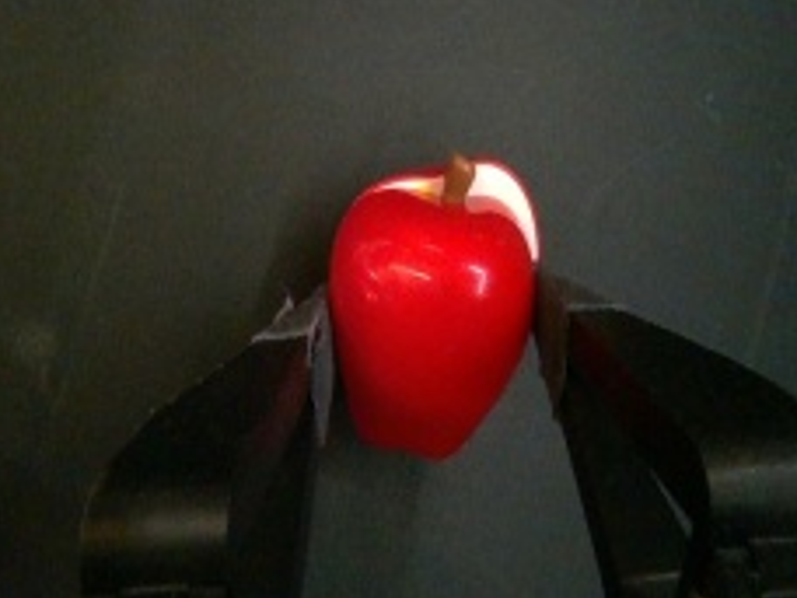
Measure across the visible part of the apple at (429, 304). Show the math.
Real size ≈ 4.7 cm
Endpoints: (331, 296), (530, 313)
Apparent size = √((530 - 331)² + (313 - 296)²) = 200 px
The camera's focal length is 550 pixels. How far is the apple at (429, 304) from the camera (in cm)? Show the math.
Distance = focal length × real size / apparent size = 550 × 4.7 / 200 = 12.9 cm
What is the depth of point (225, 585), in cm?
7.1
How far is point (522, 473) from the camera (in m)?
0.194
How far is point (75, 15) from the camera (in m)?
0.165
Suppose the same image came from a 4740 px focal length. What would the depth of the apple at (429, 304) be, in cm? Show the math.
Distance = focal length × real size / apparent size = 4740 × 4.7 / 200 = 111.4 cm
